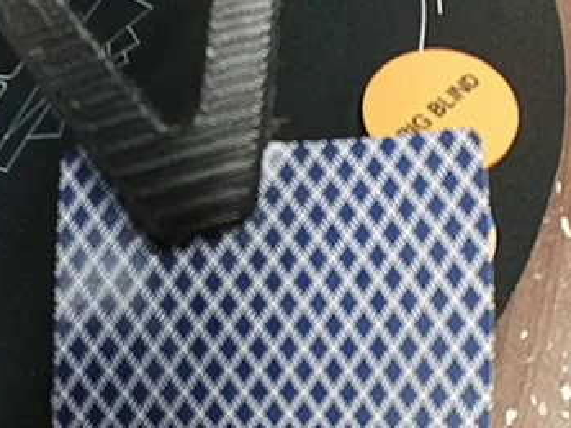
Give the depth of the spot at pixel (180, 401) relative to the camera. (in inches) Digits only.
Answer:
2.6
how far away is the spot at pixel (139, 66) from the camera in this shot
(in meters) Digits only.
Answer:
0.205
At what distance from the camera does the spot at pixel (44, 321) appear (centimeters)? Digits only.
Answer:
16.3
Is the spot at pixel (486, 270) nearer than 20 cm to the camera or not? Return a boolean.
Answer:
True
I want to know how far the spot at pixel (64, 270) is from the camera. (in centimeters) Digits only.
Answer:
7.2
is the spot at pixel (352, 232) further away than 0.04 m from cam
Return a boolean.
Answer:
True
